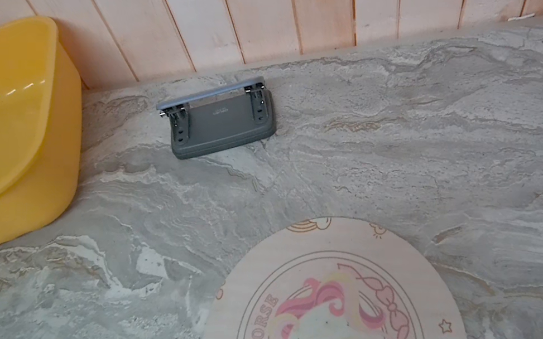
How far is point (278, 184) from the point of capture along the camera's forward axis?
0.337m

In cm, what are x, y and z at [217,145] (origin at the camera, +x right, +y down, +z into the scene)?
(-5.0, -2.0, 37.1)

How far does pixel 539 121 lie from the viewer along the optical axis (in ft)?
1.002

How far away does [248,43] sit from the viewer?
44.8cm

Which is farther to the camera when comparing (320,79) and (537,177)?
(320,79)

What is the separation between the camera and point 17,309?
0.329 metres

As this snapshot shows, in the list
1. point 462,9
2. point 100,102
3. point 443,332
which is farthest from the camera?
point 100,102

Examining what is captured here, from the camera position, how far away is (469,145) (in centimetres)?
31.0

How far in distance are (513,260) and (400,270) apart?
0.262 feet

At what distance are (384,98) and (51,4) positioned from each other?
1.206 ft

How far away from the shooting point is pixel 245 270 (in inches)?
11.62

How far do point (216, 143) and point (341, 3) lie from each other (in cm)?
19.0

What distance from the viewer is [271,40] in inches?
17.40

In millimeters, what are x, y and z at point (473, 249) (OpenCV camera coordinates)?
(149, 55, 257)

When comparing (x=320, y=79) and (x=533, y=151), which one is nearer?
(x=533, y=151)

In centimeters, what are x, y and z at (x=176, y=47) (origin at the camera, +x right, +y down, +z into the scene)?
(-10.8, -13.2, 46.5)

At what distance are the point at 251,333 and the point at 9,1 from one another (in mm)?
423

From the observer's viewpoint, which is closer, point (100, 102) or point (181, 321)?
point (181, 321)

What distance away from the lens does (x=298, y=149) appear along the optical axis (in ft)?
1.165

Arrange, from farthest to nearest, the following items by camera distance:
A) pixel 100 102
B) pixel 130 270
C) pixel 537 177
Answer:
pixel 100 102 → pixel 130 270 → pixel 537 177

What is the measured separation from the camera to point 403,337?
0.774 ft

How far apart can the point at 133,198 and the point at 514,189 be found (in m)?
0.334

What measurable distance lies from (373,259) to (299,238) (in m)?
0.062
